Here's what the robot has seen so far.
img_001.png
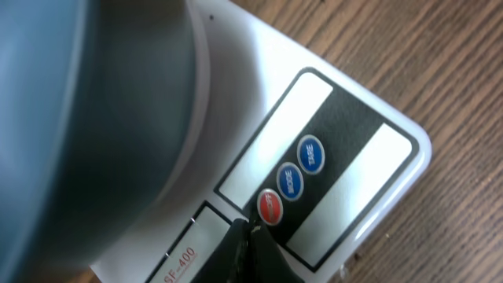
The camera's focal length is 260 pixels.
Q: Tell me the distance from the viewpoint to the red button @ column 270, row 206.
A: 11.0cm
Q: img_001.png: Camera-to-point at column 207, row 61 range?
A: 11.5cm
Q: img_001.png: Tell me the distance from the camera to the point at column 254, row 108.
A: 11.1cm
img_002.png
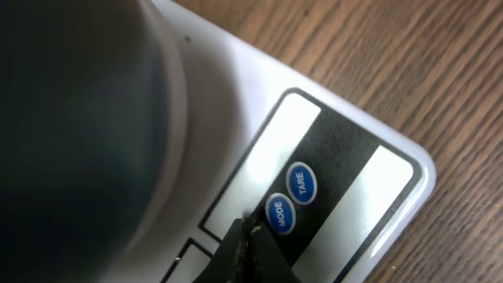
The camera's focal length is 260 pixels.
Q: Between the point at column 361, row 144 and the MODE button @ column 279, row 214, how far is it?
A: 4.0cm
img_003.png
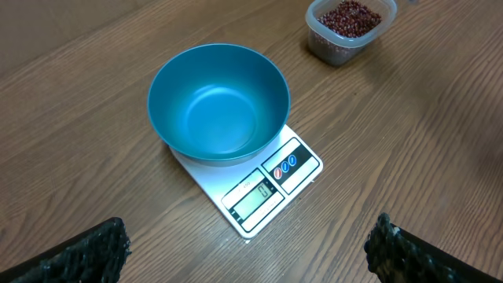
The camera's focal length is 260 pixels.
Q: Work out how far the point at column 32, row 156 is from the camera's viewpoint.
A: 36.3cm
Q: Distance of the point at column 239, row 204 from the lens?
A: 32.9cm
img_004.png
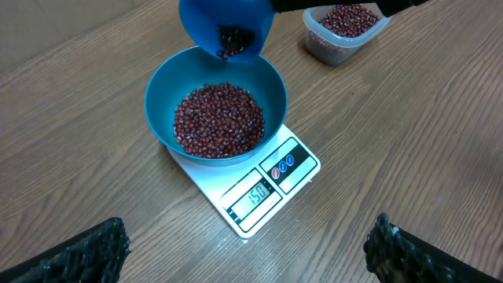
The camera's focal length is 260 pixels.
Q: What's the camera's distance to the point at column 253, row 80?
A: 36.2cm
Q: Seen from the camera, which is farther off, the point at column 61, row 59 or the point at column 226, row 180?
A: The point at column 61, row 59
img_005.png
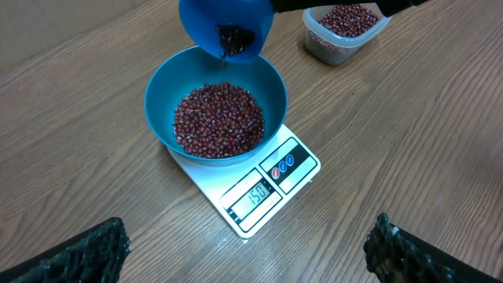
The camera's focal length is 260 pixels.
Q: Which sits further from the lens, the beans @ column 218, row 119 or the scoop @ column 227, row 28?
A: The beans
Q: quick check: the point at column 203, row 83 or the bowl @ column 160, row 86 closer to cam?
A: The bowl @ column 160, row 86
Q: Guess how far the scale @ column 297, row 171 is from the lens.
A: 35.6cm
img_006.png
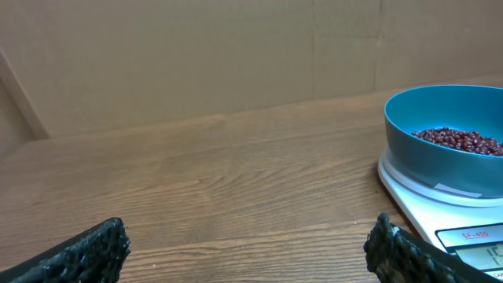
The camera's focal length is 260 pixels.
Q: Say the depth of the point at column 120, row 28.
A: 51.7cm
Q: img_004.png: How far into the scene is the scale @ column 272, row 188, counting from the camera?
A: 34.2cm
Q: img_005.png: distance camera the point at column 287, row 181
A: 34.9cm
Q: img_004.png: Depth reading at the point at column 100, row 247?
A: 8.0cm
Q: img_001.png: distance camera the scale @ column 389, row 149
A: 10.0cm
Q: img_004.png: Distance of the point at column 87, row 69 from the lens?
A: 43.6cm
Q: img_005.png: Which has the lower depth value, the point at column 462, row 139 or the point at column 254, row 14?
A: The point at column 254, row 14
